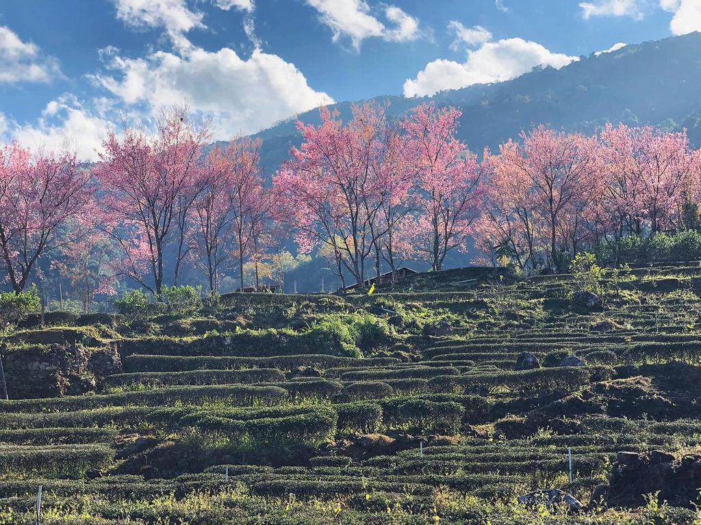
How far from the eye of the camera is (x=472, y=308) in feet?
112

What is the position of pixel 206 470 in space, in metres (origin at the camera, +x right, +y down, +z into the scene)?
(-4.04, 5.84, 17.05)

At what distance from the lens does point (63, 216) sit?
35531 mm

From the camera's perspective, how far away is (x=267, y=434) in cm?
1841

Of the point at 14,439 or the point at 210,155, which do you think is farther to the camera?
the point at 210,155

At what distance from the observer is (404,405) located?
19562 millimetres

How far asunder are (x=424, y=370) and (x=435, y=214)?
84.5ft

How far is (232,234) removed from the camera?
69625 mm

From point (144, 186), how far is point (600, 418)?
91.3 feet

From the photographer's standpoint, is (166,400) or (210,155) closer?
(166,400)

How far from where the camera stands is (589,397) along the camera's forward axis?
2003 cm

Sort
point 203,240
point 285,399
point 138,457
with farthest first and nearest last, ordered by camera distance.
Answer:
point 203,240, point 285,399, point 138,457

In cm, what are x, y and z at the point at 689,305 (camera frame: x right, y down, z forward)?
(1780, 229, 3197)

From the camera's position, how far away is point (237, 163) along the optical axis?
148 feet

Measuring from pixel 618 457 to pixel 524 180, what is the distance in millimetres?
41384

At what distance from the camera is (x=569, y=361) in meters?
23.2

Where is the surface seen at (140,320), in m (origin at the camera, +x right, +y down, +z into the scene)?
(-10.00, 2.79, 28.98)

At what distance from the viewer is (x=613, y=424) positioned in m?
18.1

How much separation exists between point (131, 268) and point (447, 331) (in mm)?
36995

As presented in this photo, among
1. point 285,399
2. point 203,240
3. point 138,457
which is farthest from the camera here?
point 203,240

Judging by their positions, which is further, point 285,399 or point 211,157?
point 211,157

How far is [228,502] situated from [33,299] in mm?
18198

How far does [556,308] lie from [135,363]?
2220 cm
